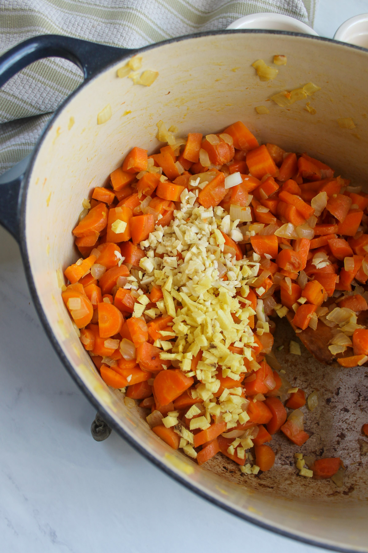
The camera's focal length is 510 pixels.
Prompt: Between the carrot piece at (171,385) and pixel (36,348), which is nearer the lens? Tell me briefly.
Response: That's the carrot piece at (171,385).

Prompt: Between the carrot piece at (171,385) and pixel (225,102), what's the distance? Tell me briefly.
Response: Just about 0.202 m.

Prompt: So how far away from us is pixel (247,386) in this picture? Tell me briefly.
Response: About 0.365 m.

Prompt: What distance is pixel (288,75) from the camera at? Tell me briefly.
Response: Maybe 0.343 m.

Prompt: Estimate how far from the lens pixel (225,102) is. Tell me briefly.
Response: Around 0.368 m.

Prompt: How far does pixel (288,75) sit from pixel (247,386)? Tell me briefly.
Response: Roughly 0.214 m.

